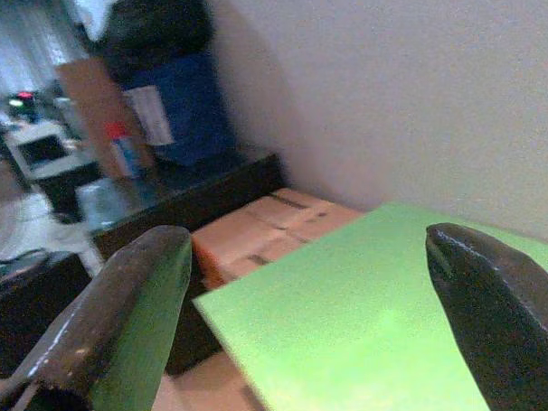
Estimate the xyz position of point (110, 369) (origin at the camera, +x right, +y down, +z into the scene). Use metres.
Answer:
(-0.026, 0.027, 0.059)

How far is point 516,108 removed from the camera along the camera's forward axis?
0.48 m

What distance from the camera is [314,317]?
0.50 metres

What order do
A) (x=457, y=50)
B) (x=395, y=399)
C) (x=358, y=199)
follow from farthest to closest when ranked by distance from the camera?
(x=358, y=199)
(x=457, y=50)
(x=395, y=399)

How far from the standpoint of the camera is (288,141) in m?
0.98

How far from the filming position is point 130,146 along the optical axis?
1.17m

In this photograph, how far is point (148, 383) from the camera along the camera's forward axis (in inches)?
2.92

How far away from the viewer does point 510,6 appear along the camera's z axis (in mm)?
445

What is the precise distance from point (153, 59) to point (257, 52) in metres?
0.31

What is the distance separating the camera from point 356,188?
835 mm

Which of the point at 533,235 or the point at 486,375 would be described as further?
the point at 533,235

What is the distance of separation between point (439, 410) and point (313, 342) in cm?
16.1

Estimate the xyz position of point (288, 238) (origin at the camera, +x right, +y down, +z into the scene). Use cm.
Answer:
(3.4, 7.3, 81.5)

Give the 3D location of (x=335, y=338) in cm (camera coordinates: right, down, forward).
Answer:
(7.8, 16.8, 45.9)

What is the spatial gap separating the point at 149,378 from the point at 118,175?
1.24 m

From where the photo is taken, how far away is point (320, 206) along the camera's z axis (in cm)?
90.6

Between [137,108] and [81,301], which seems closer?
[81,301]

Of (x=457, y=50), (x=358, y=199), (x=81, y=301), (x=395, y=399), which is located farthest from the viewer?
(x=358, y=199)

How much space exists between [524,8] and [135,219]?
0.82 metres

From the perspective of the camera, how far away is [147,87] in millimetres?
1058

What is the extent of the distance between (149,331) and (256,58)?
3.140 feet

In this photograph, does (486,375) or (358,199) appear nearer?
(486,375)

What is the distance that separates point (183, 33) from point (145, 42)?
106mm
